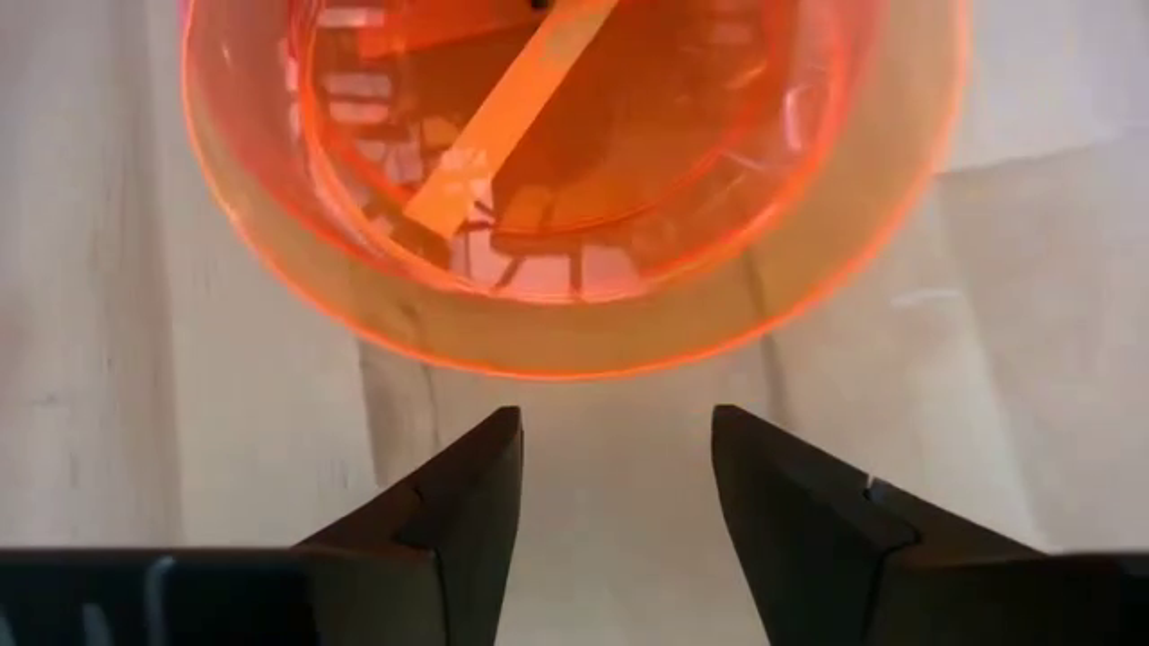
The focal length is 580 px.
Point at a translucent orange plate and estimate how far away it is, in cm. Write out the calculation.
Position in the image: (564, 187)
Opposite edges: (214, 189), (920, 189)
Apparent size = 920 - 214 = 706 px
Actual size ≈ 16.5 cm
Depth = focal length * actual size / apparent size = 580 * 16.5 / 706 = 13.6 cm
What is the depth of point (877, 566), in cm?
6.1
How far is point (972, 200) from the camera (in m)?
0.135
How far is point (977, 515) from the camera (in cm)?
12.4
